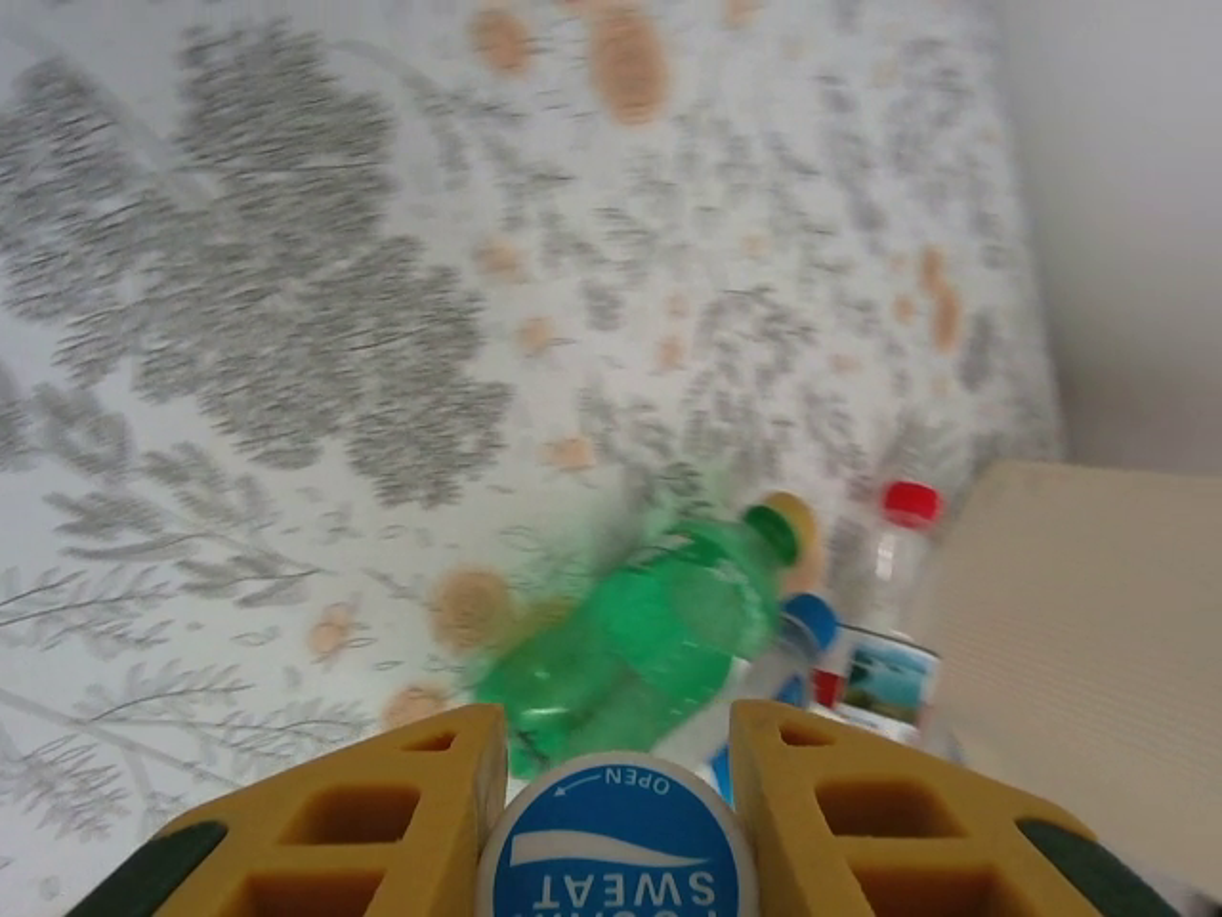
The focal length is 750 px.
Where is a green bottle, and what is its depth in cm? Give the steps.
Position in the image: (608, 679)
Edges: (610, 573), (707, 701)
Span in pixels = √((707 - 610)² + (701 - 573)²) = 161 px
Physical span ≈ 5.7 cm
Distance = focal length × physical span / span in pixels = 750 × 5.7 / 161 = 26.6 cm
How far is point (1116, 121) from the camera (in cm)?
49.2
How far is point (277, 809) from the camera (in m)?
0.066
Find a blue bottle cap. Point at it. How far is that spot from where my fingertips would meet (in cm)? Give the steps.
Where the fingertips would meet: at (618, 739), depth ≈ 9.3 cm
Blue bottle cap: at (808, 610), depth ≈ 35.7 cm
Ahead = object depth - fingertip depth = 35.7 - 9.3 = 26.4 cm
Right of the fingertips ≈ 9.6 cm
Down from the fingertips ≈ 3.7 cm
Straight-line distance = √(ahead² + right² + down²) = √(26.4² + 9.6² + 3.7²) = 28.3 cm
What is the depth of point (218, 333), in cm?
19.6
